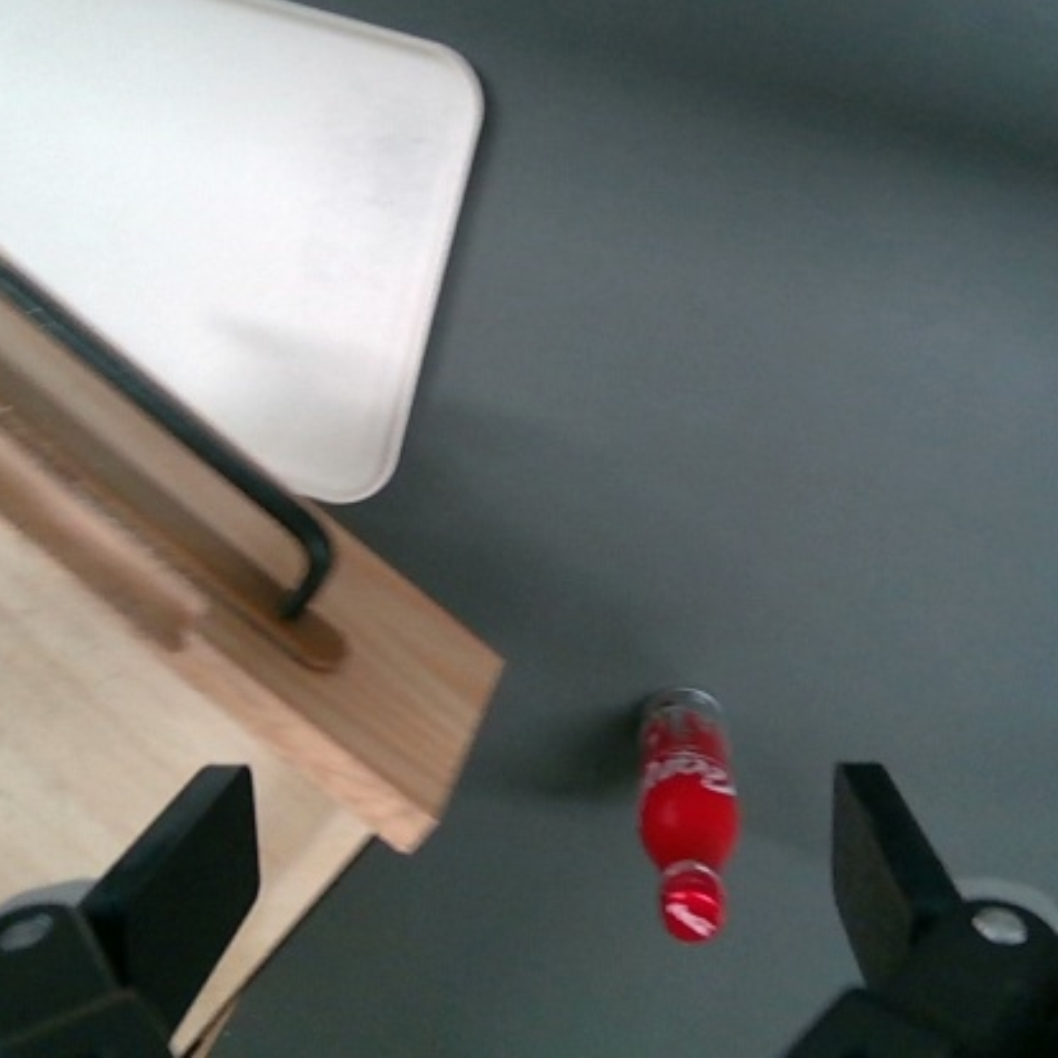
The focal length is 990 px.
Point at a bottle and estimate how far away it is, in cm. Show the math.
Position in the image: (689, 796)
Edge pixels: (641, 815), (738, 815)
Size in the image = 738 - 641 = 97 px
Physical size ≈ 4.9 cm
Distance = focal length × physical size / size in the image = 990 × 4.9 / 97 = 50.0 cm
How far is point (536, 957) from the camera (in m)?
0.645
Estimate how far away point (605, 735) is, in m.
0.615
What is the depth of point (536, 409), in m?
0.580
